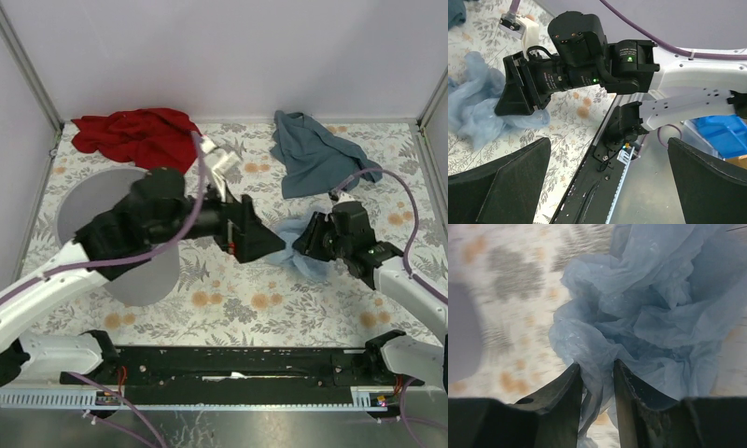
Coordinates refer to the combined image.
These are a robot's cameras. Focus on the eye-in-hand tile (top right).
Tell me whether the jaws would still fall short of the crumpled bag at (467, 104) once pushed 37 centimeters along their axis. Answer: no
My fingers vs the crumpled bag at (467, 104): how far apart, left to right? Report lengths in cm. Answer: Estimate: 26.8 centimeters left.
